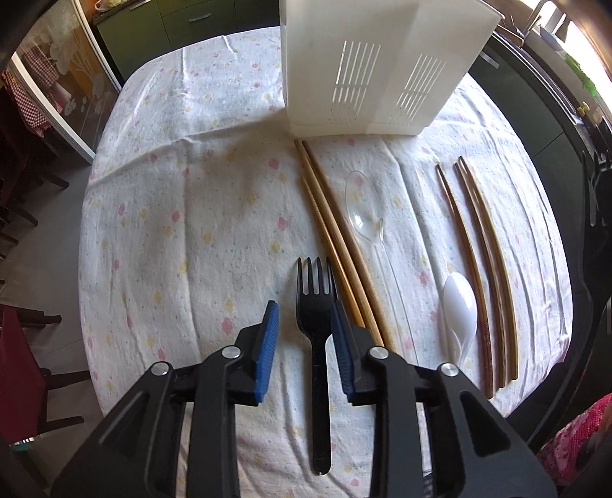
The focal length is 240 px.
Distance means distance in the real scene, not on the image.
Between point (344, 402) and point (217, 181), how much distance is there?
0.188 m

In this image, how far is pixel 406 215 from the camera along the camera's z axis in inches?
6.76

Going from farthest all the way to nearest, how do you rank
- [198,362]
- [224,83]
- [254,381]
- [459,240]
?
[224,83]
[459,240]
[198,362]
[254,381]

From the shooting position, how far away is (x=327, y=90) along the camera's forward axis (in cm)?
13.4

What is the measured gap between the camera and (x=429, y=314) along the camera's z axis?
0.154m

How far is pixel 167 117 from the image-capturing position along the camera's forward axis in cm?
18.8

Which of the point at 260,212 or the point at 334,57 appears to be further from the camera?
the point at 260,212

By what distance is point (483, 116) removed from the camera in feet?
0.734

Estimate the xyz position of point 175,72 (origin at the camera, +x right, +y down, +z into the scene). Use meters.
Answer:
(-0.172, -0.239, 0.212)

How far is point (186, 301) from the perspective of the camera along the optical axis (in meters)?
0.147

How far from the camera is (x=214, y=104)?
19.4 cm

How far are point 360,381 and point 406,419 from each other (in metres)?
0.022

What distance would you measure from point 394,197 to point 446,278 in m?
0.077

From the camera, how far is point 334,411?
13.4cm

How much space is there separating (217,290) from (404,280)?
0.433ft

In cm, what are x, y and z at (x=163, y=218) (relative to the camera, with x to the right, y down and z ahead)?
(-11.1, -2.6, 16.0)
